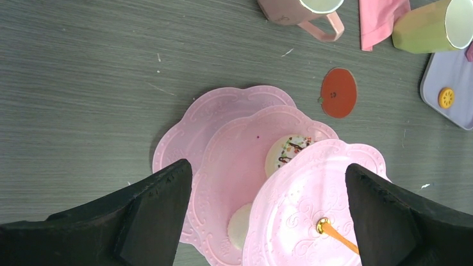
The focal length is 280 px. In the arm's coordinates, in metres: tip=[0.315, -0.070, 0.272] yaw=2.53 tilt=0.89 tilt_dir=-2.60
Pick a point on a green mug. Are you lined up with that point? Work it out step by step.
Green mug: pixel (436, 29)
Spot straight below the gripper: (187, 133)
Gap right in the picture ≈ 0.362 m
Gap up in the picture ≈ 0.159 m
Picture right, in the arm's axes = (cos(yaw), sin(yaw)) = (cos(2.53), sin(2.53)) = (-0.819, 0.574)
Picture up, in the arm's axes = (-sin(yaw), cos(yaw)) = (-0.574, -0.819)
Move = gap right × picture right + gap up × picture up = 0.362 × (-0.819, 0.574) + 0.159 × (-0.574, -0.819) = (-0.388, 0.078) m
Target = tip + move = (0.315, -0.070) + (-0.388, 0.078) = (-0.073, 0.008) m
Length of the move = √((-0.388)² + 0.078²) = 0.396 m
Lined up (within 0.02 m)? 0.396 ≥ 0.02, so no
